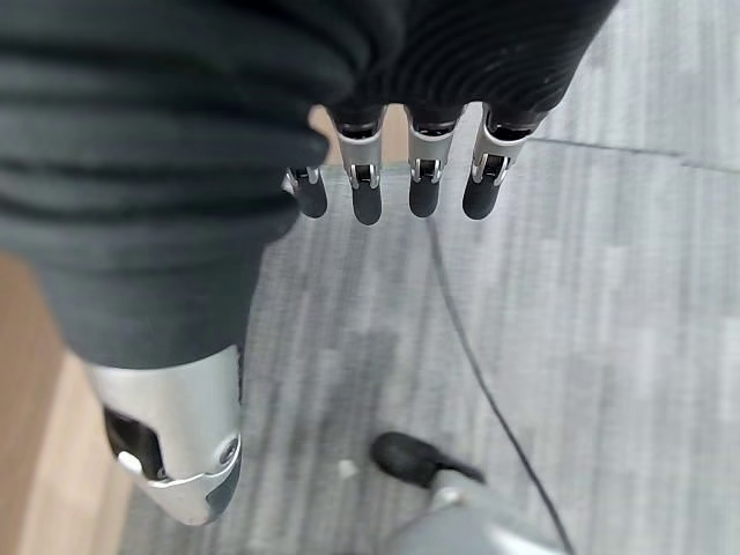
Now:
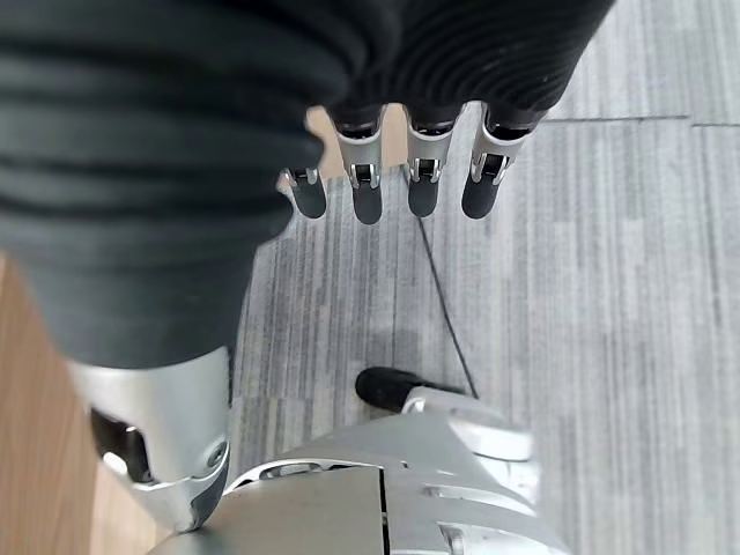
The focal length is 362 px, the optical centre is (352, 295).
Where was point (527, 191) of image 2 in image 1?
[520, 205]
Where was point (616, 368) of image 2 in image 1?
[582, 387]
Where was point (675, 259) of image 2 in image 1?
[650, 289]
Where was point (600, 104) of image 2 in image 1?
[599, 132]
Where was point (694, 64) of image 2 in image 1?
[692, 106]
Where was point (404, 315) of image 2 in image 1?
[387, 309]
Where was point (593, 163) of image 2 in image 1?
[585, 187]
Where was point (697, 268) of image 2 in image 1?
[669, 301]
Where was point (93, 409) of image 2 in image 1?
on the gripper
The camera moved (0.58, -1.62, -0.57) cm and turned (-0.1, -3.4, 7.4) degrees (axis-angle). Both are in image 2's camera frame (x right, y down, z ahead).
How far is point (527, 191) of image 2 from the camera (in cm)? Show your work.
Same point in image 1: (520, 205)
Lens distortion: small
Corrected for the turn = (520, 205) rotated by (0.1, 3.4, -7.4) degrees = (533, 179)
Shift in y = 179 - 191 = -12 px
Pixels from centre = 179 - 295 = -116 px
Depth = (focal length · move down - pixels from centre · move ahead) / shift = (362 · (-1.62) - (-116) · (-0.57)) / (-12) = (-586.44 - 66.12) / (-12) = -652.56 / (-12) = 54.4 cm
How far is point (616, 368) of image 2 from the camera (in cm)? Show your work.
Same point in image 1: (582, 387)
Lens distortion: small
Corrected for the turn = (582, 387) rotated by (0.1, 3.4, -7.4) degrees = (624, 357)
Shift in y = 357 - 368 = -11 px
Pixels from centre = 357 - 295 = 62 px
Depth = (focal length · move down - pixels from centre · move ahead) / shift = (362 · (-1.62) - 62 · (-0.57)) / (-11) = (-586.44 - (-35.34)) / (-11) = -551.1 / (-11) = 50.1 cm
